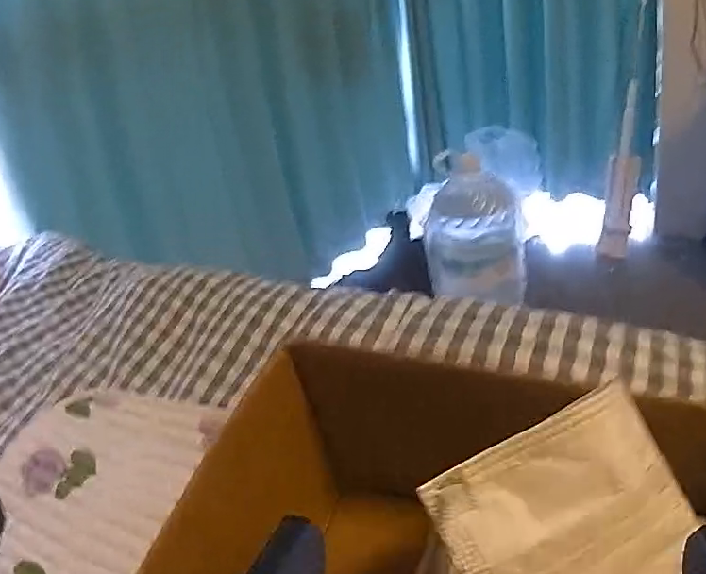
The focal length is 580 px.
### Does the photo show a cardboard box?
yep

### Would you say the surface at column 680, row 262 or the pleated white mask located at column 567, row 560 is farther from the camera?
the surface at column 680, row 262

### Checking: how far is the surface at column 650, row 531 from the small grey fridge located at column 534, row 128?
This photo doesn't show any small grey fridge.

